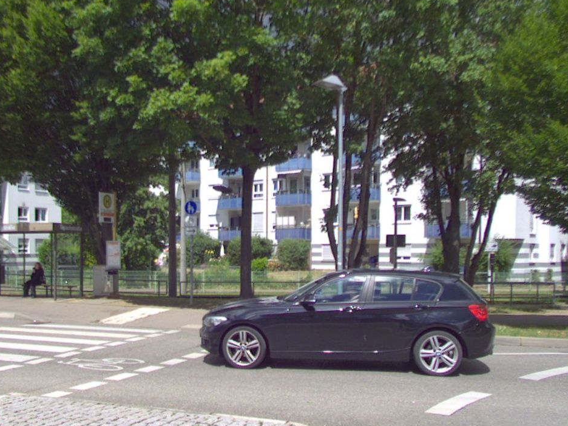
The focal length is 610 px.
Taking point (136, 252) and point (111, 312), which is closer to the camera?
point (111, 312)

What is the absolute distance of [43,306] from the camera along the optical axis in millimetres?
16506

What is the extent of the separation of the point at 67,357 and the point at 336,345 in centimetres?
427

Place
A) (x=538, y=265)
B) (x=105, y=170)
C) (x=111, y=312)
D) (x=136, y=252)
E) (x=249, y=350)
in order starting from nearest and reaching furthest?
(x=249, y=350) < (x=111, y=312) < (x=105, y=170) < (x=136, y=252) < (x=538, y=265)

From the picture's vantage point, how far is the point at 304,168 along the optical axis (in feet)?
160

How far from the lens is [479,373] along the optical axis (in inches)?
337

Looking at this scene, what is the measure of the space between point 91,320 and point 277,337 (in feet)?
25.1

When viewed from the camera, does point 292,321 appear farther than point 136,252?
No

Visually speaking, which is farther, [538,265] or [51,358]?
[538,265]

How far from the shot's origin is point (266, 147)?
2025 centimetres

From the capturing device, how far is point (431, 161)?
19818mm

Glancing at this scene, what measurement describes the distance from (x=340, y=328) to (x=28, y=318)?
9.77m

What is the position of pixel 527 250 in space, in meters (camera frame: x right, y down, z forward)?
(15.93, 2.50, 42.82)

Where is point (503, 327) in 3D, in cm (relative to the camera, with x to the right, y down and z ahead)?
(297, 154, 869)

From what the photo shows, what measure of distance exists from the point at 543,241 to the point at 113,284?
3525 centimetres

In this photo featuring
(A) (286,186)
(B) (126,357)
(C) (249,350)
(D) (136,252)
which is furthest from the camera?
(A) (286,186)

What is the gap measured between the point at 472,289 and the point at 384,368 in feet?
5.47

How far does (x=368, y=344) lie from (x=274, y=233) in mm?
42677

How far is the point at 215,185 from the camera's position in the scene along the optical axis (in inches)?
2096

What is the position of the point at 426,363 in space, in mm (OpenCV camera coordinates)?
(2105, 2191, 9301)

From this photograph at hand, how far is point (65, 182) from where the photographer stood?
19.3 m

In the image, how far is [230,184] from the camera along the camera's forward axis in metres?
54.7

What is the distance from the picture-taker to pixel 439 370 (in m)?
8.73
